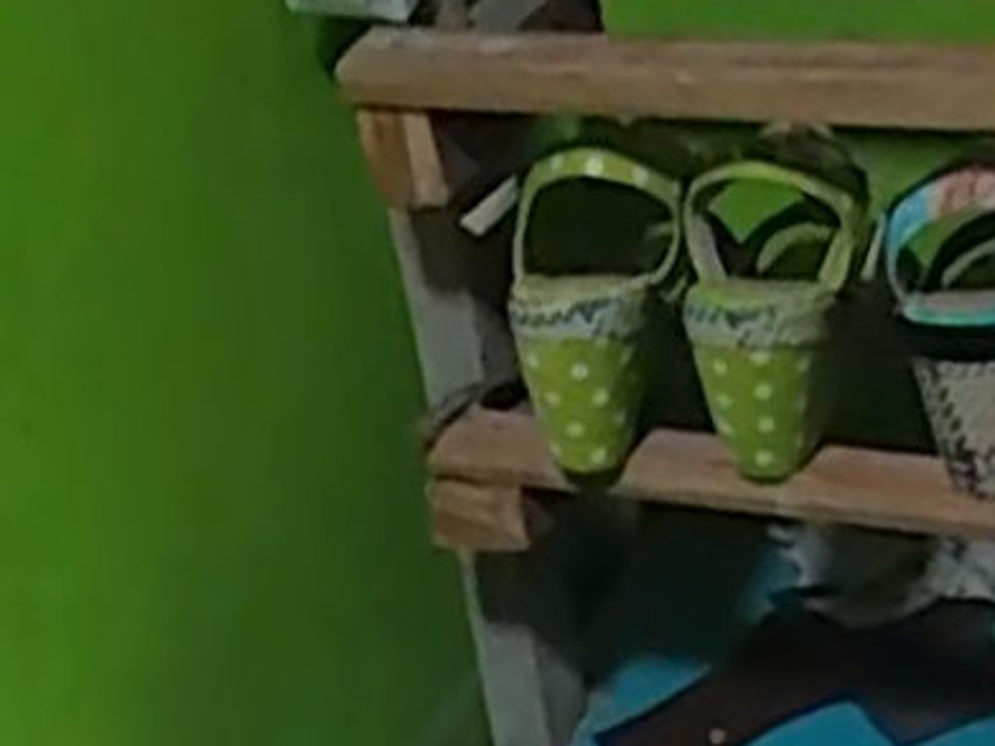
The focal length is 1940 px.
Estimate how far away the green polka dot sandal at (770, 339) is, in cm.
85.2
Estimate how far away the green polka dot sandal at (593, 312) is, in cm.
85.9
